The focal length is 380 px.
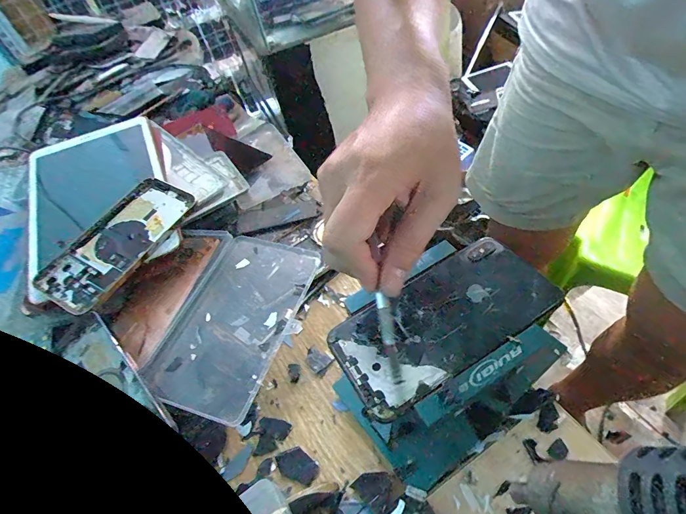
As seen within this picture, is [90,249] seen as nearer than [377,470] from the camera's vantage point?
No

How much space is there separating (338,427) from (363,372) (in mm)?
74

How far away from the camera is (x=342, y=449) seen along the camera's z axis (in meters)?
0.28

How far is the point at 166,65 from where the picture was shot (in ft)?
2.72

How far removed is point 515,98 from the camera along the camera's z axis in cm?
48.7

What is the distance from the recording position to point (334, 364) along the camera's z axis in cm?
32.9

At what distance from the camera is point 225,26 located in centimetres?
163.6

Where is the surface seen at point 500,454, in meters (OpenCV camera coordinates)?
(0.108, 0.137, 0.260)

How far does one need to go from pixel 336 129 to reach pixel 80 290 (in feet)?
2.23

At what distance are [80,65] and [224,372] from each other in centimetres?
90.1

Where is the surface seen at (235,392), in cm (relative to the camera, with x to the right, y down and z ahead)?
(-9.3, 11.7, 32.4)

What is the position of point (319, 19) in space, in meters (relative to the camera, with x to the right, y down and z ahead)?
(-0.052, -0.514, 0.813)

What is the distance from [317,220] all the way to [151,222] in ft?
0.58

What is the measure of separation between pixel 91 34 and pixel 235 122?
2.041 feet

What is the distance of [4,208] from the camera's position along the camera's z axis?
0.52 m

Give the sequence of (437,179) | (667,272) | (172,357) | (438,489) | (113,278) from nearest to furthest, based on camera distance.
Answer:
(437,179) < (438,489) < (172,357) < (113,278) < (667,272)

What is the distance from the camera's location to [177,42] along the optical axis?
0.90 metres

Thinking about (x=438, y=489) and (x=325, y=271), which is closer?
(x=438, y=489)

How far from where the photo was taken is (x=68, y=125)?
1.890 feet

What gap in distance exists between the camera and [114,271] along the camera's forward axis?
14.43 inches

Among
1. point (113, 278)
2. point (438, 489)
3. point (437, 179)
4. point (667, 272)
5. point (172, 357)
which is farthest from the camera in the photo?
point (667, 272)

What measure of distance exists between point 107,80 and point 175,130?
372 mm

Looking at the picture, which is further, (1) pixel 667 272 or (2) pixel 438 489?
(1) pixel 667 272
